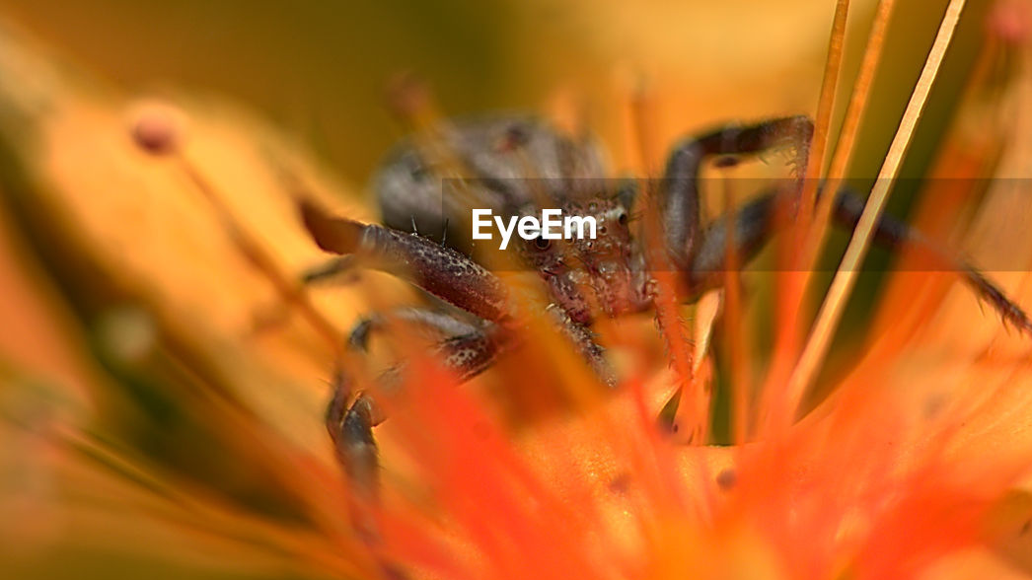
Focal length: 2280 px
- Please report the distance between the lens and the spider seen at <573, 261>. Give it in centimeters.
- 3.8 centimeters
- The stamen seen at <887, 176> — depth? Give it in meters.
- 0.037 meters
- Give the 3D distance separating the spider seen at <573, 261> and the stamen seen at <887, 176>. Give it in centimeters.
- 0.5 centimeters
